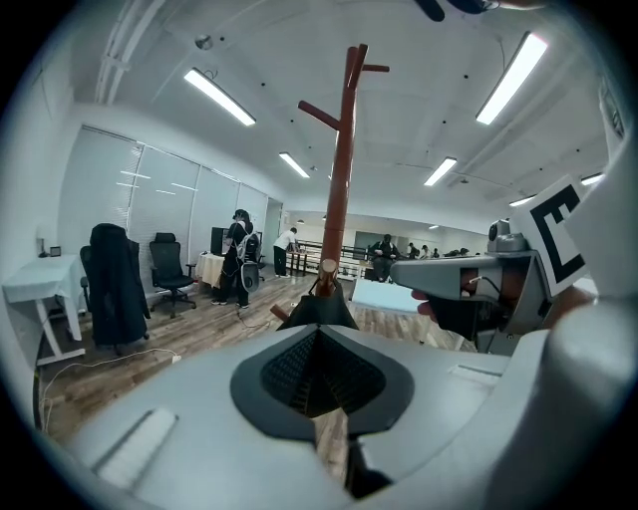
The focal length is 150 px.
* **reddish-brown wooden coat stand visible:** yes
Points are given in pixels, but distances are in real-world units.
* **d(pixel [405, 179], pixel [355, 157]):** 1.64 m
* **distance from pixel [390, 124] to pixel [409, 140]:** 0.66 m
